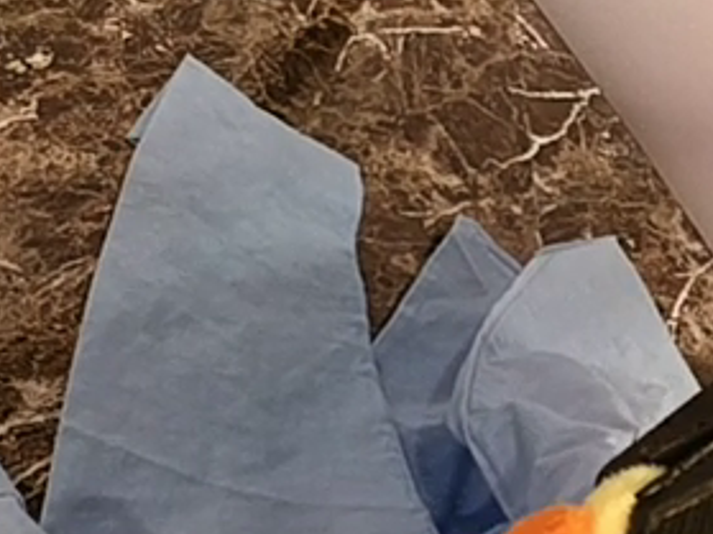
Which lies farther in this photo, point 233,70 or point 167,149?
point 233,70

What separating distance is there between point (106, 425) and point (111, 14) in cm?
24.4

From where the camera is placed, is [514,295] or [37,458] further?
[514,295]

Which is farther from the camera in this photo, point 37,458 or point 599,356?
point 599,356

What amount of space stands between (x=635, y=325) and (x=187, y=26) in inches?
12.09

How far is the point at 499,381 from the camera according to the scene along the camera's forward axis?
40.0 cm

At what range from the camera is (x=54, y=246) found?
39.3 centimetres

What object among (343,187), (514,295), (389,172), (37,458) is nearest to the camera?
(37,458)

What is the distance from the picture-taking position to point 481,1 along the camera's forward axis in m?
0.689

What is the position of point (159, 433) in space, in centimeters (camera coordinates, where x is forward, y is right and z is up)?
(37.2, -8.6, -7.1)

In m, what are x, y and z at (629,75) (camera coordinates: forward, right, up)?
(0.768, 0.247, 0.180)

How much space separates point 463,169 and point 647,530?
47.1 centimetres

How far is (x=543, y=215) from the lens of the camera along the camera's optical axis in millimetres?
591

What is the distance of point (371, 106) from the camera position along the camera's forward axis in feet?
1.817

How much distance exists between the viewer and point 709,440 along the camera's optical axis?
117 mm

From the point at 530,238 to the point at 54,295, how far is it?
31.5 cm

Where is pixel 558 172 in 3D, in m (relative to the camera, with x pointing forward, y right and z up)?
(0.625, 0.146, 0.070)

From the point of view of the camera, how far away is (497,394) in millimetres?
397

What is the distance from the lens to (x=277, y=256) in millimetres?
447

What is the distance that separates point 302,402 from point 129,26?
0.780 feet

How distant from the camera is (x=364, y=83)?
56.2 cm

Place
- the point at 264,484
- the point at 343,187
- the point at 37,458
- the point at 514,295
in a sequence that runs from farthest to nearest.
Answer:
the point at 343,187, the point at 514,295, the point at 264,484, the point at 37,458

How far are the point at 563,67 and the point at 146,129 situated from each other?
1.304 ft
